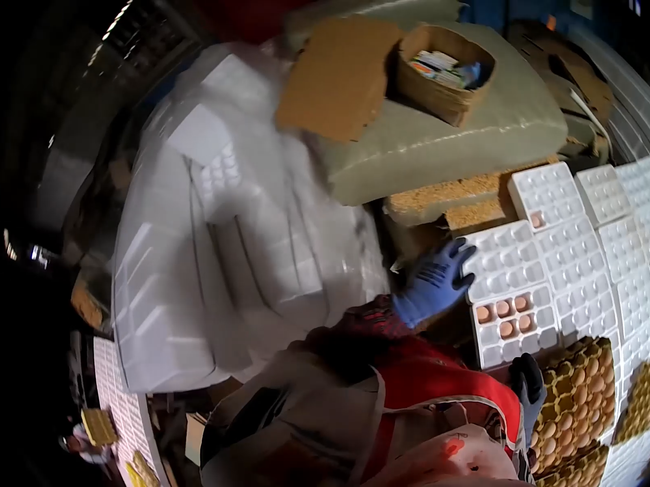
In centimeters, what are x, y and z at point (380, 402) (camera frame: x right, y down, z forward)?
(5.2, 15.6, 20.3)

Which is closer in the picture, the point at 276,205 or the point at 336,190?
the point at 336,190

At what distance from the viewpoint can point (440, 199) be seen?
2.192ft

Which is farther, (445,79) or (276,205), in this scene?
(276,205)

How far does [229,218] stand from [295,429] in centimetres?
65.3

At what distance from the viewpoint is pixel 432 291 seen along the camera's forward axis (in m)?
0.34

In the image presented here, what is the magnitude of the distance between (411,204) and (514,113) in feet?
1.33

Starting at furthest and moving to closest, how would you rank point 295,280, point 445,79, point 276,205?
1. point 276,205
2. point 295,280
3. point 445,79

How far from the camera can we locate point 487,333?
21.60 inches

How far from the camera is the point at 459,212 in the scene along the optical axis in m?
0.68

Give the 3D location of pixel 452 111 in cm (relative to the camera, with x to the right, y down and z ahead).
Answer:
(24.7, -26.1, 39.2)

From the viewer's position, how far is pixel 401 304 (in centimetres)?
34.9

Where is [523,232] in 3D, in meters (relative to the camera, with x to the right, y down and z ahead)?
(0.608, -0.033, 0.589)

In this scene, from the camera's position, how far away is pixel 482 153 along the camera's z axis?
0.49m

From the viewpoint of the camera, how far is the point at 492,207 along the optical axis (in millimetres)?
647

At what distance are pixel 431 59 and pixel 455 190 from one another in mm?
399

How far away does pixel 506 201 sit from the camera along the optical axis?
62.7cm

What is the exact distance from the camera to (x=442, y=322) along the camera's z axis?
3.586ft

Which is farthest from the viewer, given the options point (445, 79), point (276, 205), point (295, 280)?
point (276, 205)

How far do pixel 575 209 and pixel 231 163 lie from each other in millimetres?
1093

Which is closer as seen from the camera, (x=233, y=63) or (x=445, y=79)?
(x=445, y=79)

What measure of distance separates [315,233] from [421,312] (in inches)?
12.12

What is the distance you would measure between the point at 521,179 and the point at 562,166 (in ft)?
0.61
